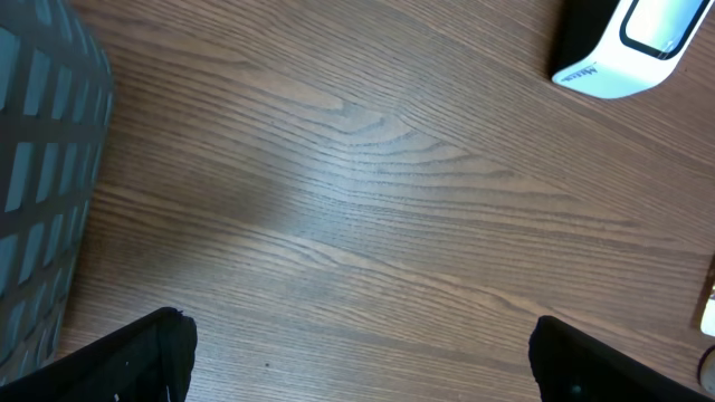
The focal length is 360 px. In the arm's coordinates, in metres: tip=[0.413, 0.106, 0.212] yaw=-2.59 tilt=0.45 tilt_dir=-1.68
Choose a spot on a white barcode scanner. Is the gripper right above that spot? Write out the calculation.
White barcode scanner: pixel (631, 44)
Where the gripper would land: (283, 215)
Gap right in the picture ≈ 0.284 m
Gap up in the picture ≈ 0.146 m
Picture right, in the arm's axes = (cos(yaw), sin(yaw)) = (cos(-2.59), sin(-2.59)) = (-0.852, -0.524)
Picture up, in the arm's axes = (-sin(yaw), cos(yaw)) = (0.524, -0.852)
Move = gap right · picture right + gap up · picture up = 0.284 · (-0.852, -0.524) + 0.146 · (0.524, -0.852) = (-0.165, -0.273) m
Goal = tip + move = (0.413, 0.106) + (-0.165, -0.273) = (0.248, -0.167) m
Distance to move = √((-0.165)² + (-0.273)²) = 0.319 m
Lined up (within 0.02 m)? 0.319 ≥ 0.02, so no
